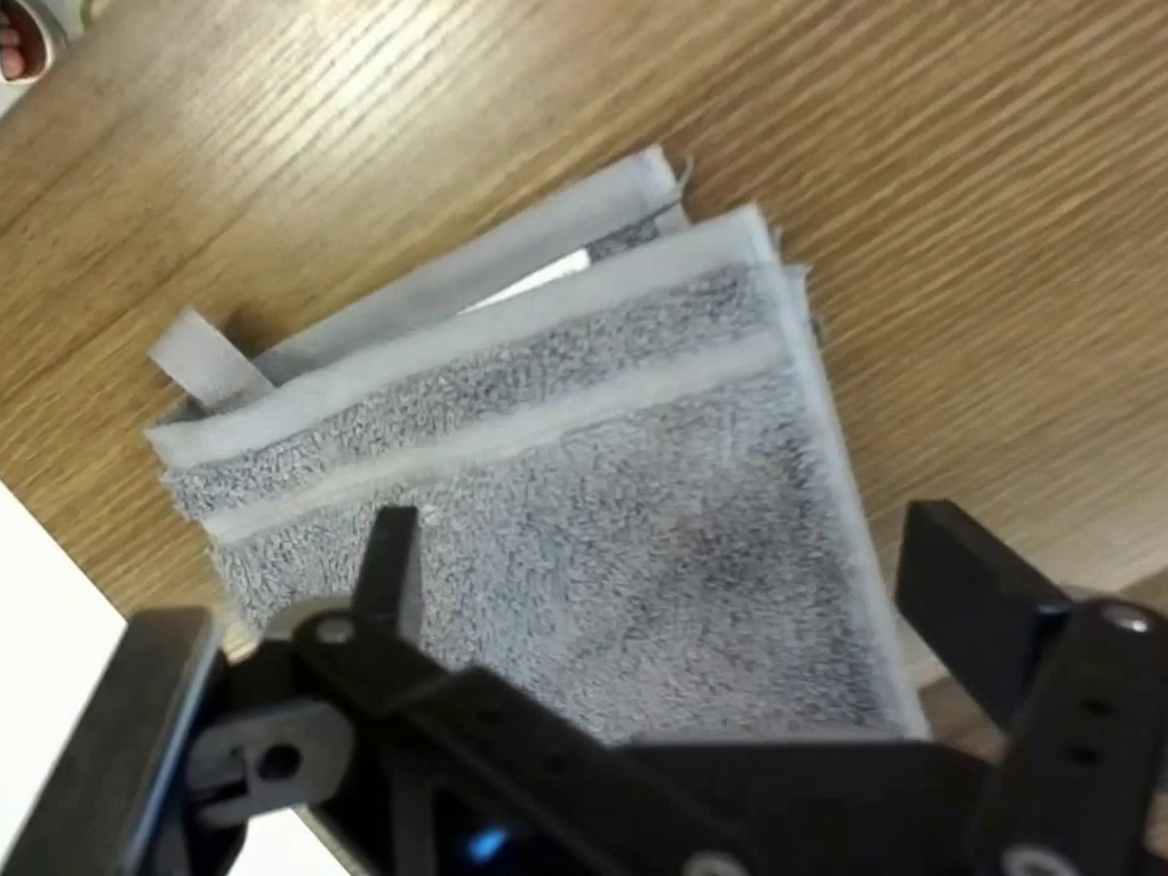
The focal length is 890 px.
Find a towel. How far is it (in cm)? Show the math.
Position in the image: (588, 584)
Edge pixels: (231, 600), (839, 430)
Apparent span = √((839 - 231)² + (600 - 430)²) = 631 px
Real span ≈ 19.6 cm
Depth = focal length × real span / apparent span = 890 × 19.6 / 631 = 27.6 cm
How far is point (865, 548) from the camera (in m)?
0.26
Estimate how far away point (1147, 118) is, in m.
0.23
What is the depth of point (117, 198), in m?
0.26
